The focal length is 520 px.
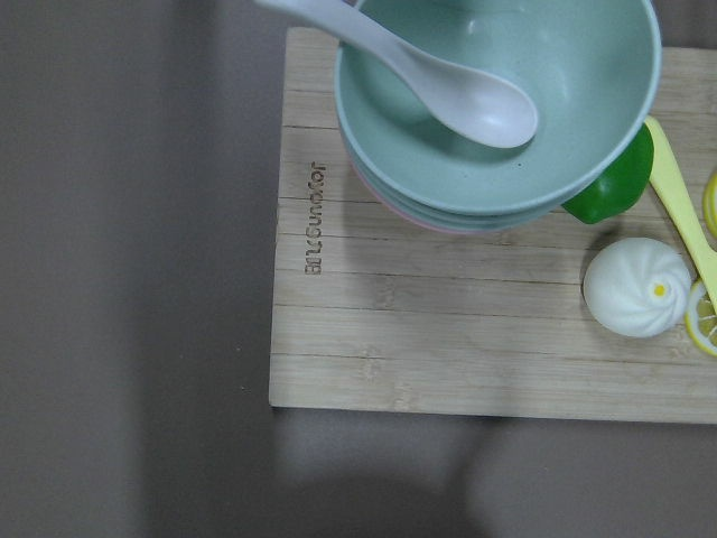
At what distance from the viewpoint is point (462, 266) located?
331 mm

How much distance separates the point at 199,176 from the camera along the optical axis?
33.8 centimetres

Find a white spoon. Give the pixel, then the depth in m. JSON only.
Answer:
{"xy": [448, 84], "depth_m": 0.260}

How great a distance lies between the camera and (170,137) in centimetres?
33.8

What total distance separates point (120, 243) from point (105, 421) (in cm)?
11.7

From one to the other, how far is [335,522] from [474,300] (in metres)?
0.17

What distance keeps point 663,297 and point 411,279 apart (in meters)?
0.14

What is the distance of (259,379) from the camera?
33.9 centimetres

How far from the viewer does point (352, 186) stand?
0.33 m

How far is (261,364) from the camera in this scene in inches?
13.36

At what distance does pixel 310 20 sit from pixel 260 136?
0.388ft

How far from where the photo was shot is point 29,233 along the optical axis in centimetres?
33.9

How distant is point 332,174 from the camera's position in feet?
1.08

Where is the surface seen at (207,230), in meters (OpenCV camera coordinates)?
(-0.099, -0.024, 0.338)

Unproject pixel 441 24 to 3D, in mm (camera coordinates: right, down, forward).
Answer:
(43, -127, 270)

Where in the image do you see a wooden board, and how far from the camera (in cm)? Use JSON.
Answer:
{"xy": [448, 337], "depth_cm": 33.1}
